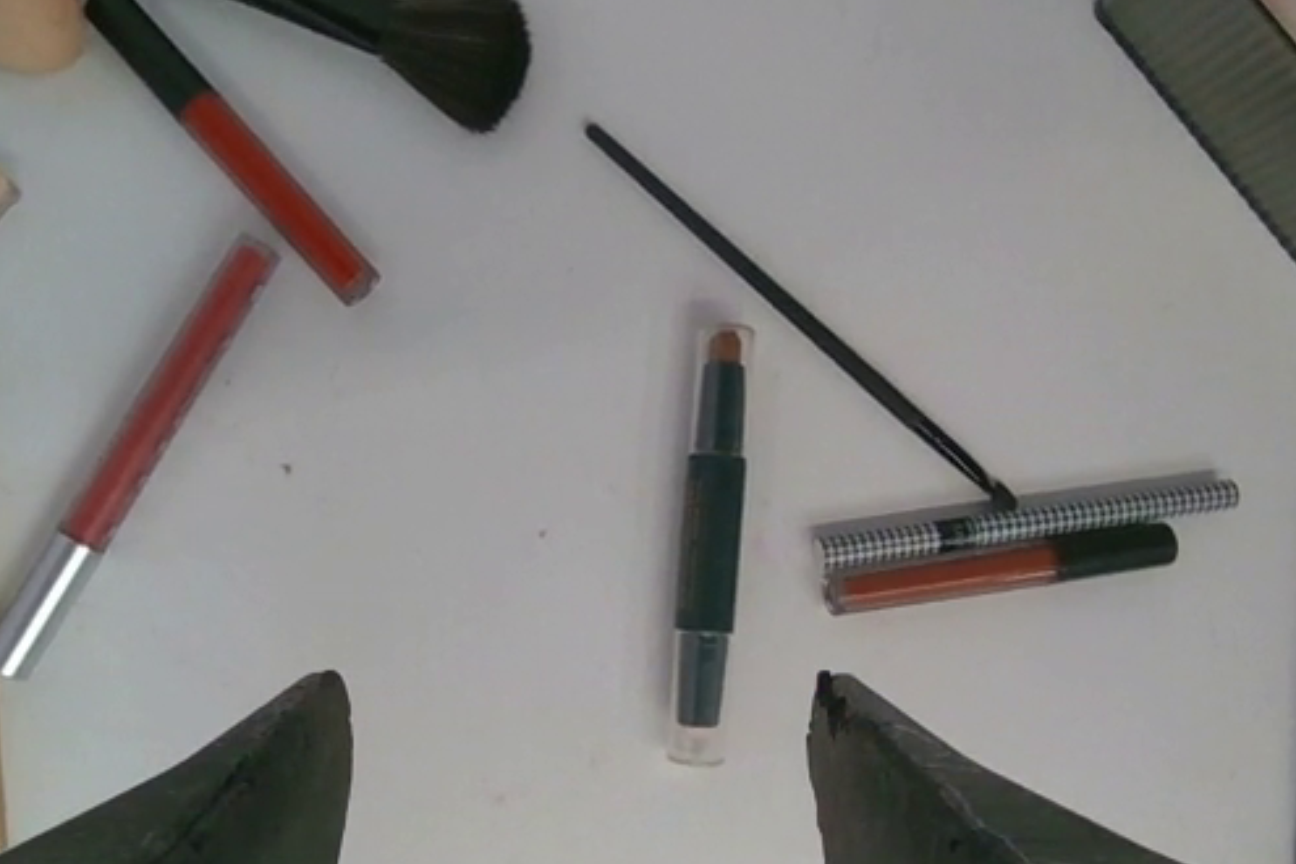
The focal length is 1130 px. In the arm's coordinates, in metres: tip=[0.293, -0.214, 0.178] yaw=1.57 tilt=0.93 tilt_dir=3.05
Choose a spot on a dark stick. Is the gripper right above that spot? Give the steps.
Dark stick: pixel (718, 244)
Spot straight below the gripper: (512, 651)
Gap right in the image ≈ 0.058 m
Gap up in the image ≈ 0.115 m
Image right, in the arm's axes = (cos(yaw), sin(yaw)) = (cos(1.57), sin(1.57)) = (0.001, 1.000)
Image up, in the arm's axes = (-sin(yaw), cos(yaw)) = (-1.000, 0.001)
Move = gap right × image right + gap up × image up = 0.058 × (0.001, 1.000) + 0.115 × (-1.000, 0.001) = (-0.115, 0.058) m
Target = tip + move = (0.293, -0.214) + (-0.115, 0.058) = (0.178, -0.156) m
Length of the move = √((-0.115)² + 0.058²) = 0.129 m
Lined up (within 0.02 m)? 0.129 ≥ 0.02, so no
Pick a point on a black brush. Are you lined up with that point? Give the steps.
Black brush: pixel (449, 37)
Spot straight below the gripper: (512, 651)
Gap right in the image ≈ -0.018 m
Gap up in the image ≈ 0.164 m
Image right, in the arm's axes = (cos(yaw), sin(yaw)) = (cos(1.57), sin(1.57)) = (0.001, 1.000)
Image up, in the arm's axes = (-sin(yaw), cos(yaw)) = (-1.000, 0.001)
Move = gap right × image right + gap up × image up = -0.018 × (0.001, 1.000) + 0.164 × (-1.000, 0.001) = (-0.164, -0.018) m
Target = tip + move = (0.293, -0.214) + (-0.164, -0.018) = (0.129, -0.232) m
Length of the move = √((-0.164)² + (-0.018)²) = 0.165 m
Lined up (within 0.02 m)? 0.165 ≥ 0.02, so no
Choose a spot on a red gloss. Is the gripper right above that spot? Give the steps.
Red gloss: pixel (202, 339)
Spot straight below the gripper: (512, 651)
Gap right in the image ≈ -0.083 m
Gap up in the image ≈ 0.084 m
Image right, in the arm's axes = (cos(yaw), sin(yaw)) = (cos(1.57), sin(1.57)) = (0.001, 1.000)
Image up, in the arm's axes = (-sin(yaw), cos(yaw)) = (-1.000, 0.001)
Move = gap right × image right + gap up × image up = -0.083 × (0.001, 1.000) + 0.084 × (-1.000, 0.001) = (-0.084, -0.083) m
Target = tip + move = (0.293, -0.214) + (-0.084, -0.083) = (0.209, -0.297) m
Length of the move = √((-0.084)² + (-0.083)²) = 0.118 m
Lined up (within 0.02 m)? 0.118 ≥ 0.02, so no
